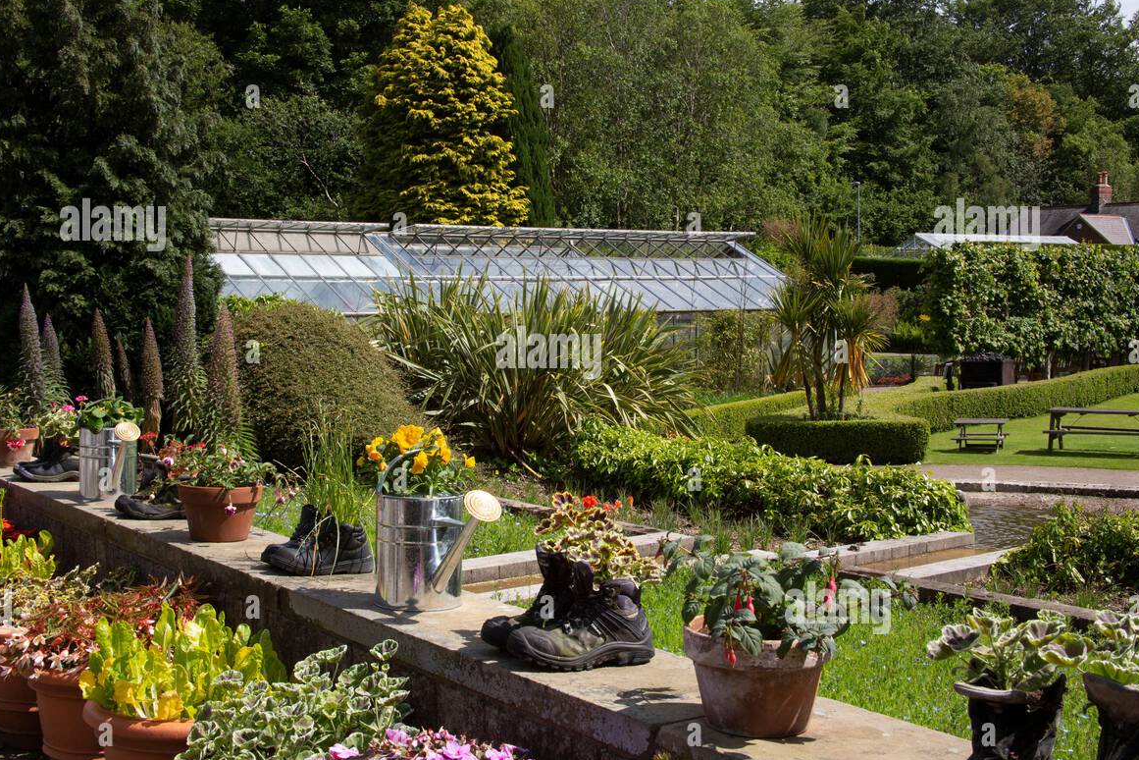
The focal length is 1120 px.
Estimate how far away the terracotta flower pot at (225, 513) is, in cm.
485.5
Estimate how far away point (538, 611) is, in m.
3.271
